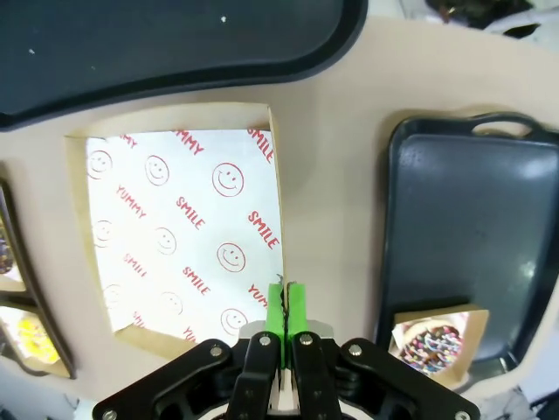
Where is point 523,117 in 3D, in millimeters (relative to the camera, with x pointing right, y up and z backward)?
(248, 103, -249)

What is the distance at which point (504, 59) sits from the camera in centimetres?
25.0

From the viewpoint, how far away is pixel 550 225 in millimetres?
320

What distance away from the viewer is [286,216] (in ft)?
1.071

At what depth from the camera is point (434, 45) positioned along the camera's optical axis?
254mm

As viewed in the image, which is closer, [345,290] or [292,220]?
[292,220]

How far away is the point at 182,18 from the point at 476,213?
0.375 metres

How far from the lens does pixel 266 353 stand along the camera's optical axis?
0.324 ft

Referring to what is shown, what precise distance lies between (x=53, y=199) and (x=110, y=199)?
0.096 m

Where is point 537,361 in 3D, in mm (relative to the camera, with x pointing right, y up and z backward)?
(494, -281, -427)

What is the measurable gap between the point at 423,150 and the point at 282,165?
144mm

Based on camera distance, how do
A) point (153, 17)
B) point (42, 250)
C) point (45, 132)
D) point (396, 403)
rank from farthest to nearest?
point (42, 250) > point (45, 132) > point (153, 17) > point (396, 403)

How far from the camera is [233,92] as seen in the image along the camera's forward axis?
0.284m

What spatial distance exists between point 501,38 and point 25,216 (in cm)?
63.3

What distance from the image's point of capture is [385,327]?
368mm

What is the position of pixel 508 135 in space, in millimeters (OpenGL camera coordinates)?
(252, 92, -284)

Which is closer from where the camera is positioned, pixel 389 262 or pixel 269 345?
pixel 269 345

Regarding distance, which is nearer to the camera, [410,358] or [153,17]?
[153,17]

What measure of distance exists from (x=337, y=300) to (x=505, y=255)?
22.7 centimetres

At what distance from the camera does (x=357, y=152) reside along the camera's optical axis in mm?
303

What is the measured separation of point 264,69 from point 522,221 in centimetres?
35.2

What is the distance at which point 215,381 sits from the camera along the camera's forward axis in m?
0.096

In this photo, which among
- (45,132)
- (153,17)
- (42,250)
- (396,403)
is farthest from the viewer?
(42,250)
